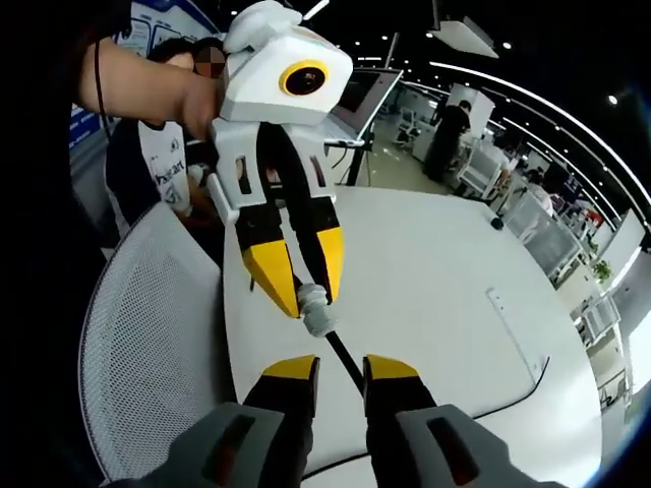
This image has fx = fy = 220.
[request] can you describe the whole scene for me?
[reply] a person on the left is holding a white gripper with black and yellow jaws, which grips a small pale fitting with a black cable running through it. a second pair of yellow-tipped fingers reaches in from the bottom, over a white table. behind it there's a busy room with people, desks and bright strip lights on a dark ceiling.
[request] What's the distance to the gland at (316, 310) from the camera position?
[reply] Its depth is about 4.8 inches.
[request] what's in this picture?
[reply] a white hand-held gripper with yellow-tipped jaws holds a small pale fitting on a black cable over a white table, with another pair of gripper fingers in front.
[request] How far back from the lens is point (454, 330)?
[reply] Point (454, 330) sits about 14.1 inches away.
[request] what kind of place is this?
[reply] an open office or lab
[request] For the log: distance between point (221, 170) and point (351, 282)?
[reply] Close to 12.5 inches.
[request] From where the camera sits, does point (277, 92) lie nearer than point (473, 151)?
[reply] yes
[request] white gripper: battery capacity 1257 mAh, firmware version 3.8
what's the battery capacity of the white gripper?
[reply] the white gripper's battery capacity is 1257 mAh.
